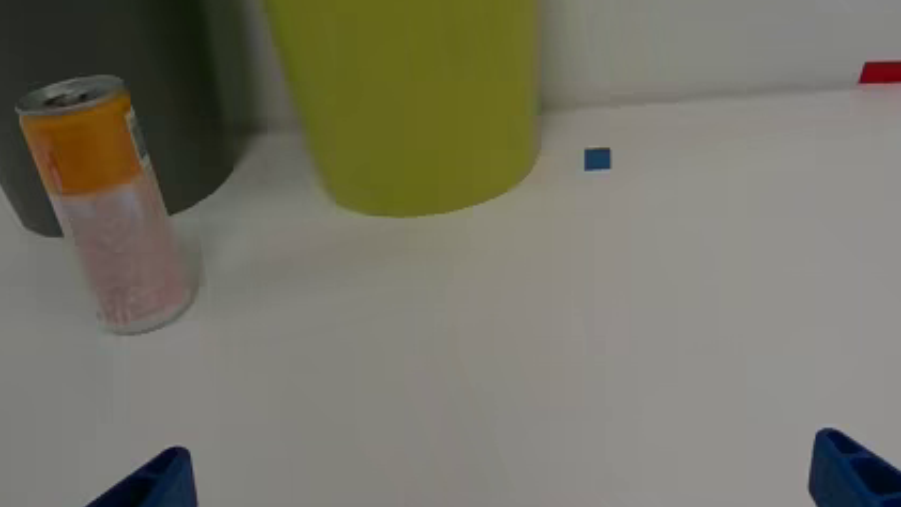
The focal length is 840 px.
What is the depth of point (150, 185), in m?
0.444
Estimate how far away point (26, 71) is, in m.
0.508
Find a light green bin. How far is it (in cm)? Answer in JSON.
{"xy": [396, 18], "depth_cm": 48.0}
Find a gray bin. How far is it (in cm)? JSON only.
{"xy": [99, 35], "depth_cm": 51.3}
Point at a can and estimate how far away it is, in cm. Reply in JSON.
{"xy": [108, 202], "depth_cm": 42.5}
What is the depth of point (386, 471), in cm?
35.3
